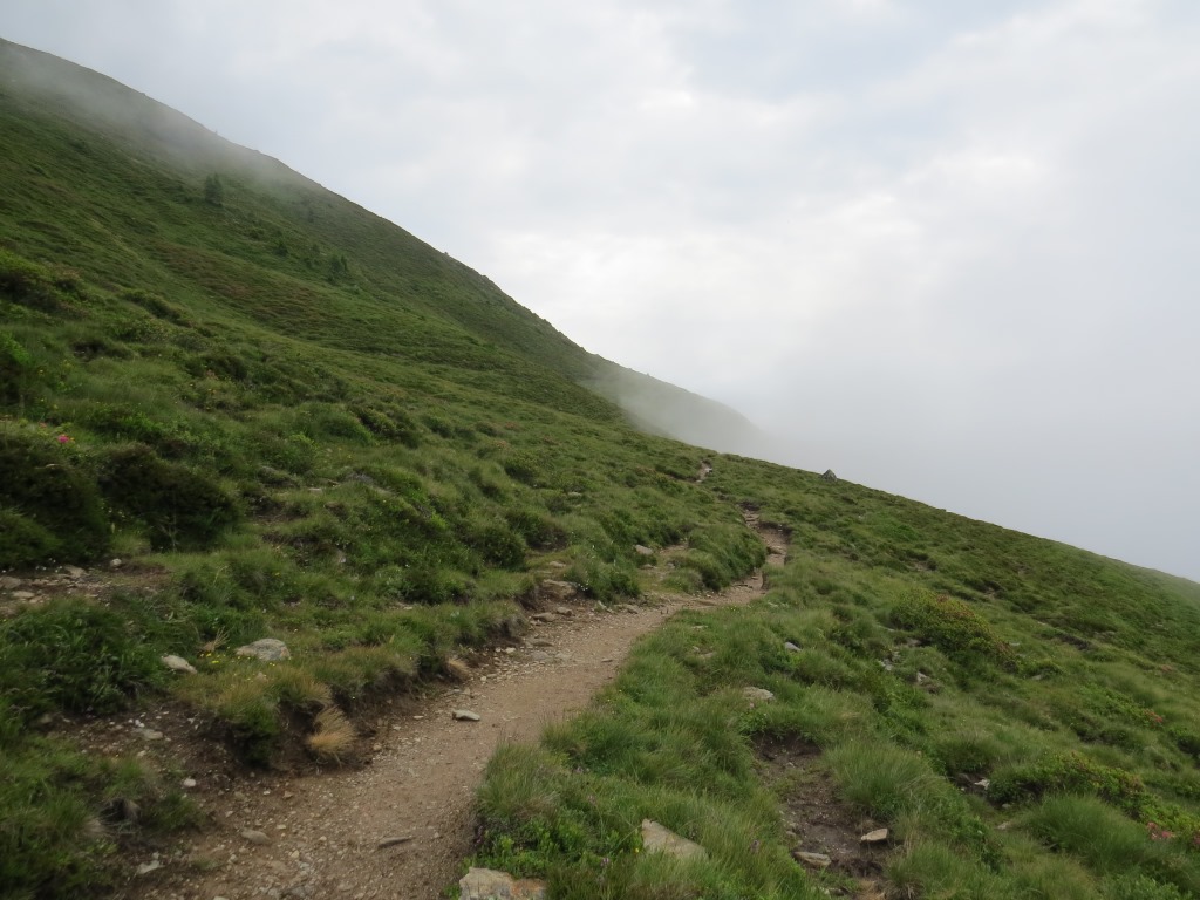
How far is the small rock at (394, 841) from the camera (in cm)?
530.1
